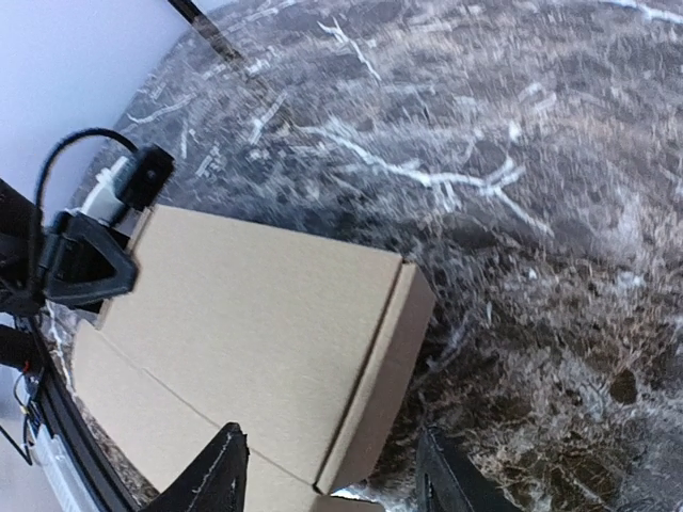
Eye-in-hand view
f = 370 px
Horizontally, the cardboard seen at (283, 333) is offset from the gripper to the left.
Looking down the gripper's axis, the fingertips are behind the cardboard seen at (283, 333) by 5 centimetres.
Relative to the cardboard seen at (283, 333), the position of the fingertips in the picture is lower.
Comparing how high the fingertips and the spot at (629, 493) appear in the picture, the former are higher.
